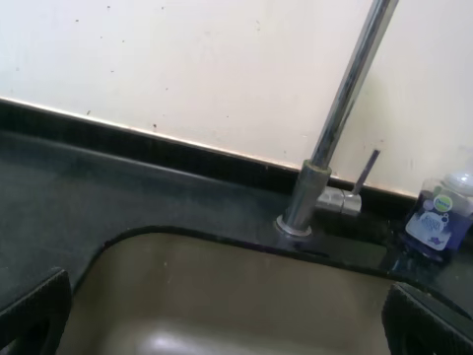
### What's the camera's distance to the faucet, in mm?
401 mm

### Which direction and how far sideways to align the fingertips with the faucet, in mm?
103 mm to the right

